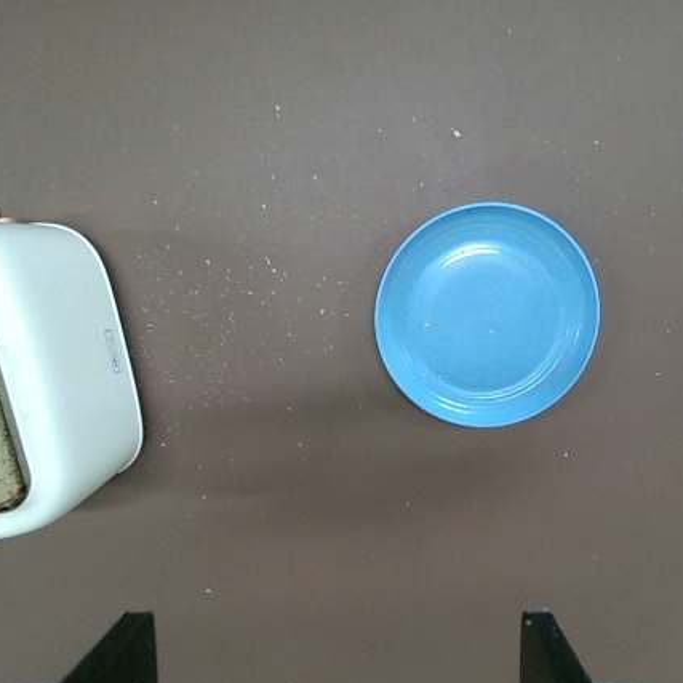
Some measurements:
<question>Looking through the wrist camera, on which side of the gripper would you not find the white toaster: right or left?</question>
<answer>right</answer>
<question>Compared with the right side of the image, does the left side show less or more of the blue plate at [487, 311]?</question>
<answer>less</answer>
